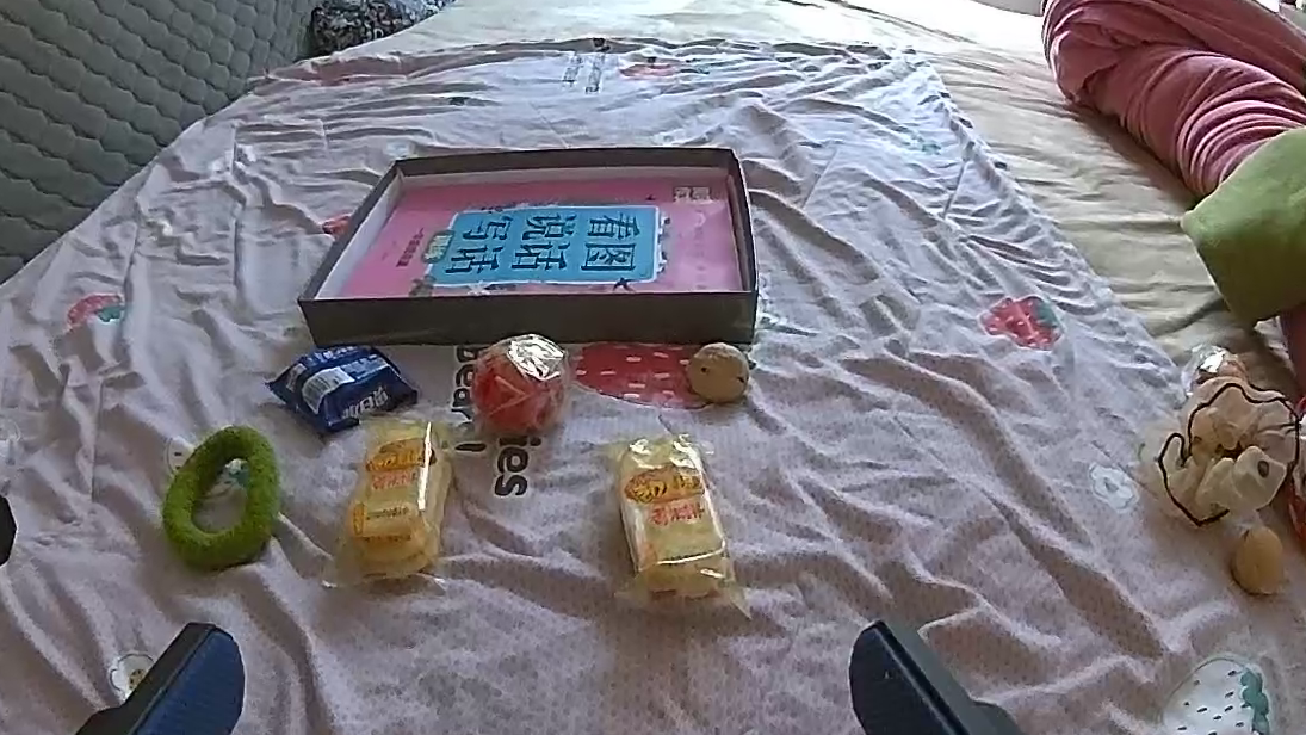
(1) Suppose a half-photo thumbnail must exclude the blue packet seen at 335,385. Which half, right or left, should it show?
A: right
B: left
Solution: A
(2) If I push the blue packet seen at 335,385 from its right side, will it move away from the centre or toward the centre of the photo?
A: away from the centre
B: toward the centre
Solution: A
